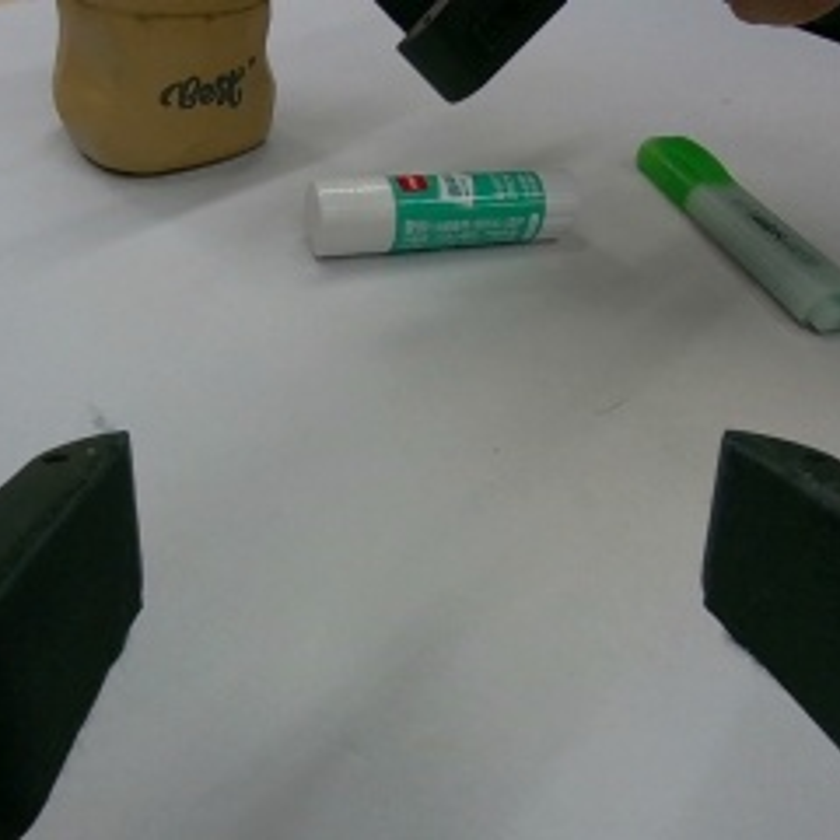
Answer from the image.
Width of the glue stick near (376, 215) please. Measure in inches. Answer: 1 in
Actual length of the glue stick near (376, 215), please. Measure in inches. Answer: 4 in
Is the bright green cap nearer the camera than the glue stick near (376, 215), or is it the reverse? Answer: the glue stick
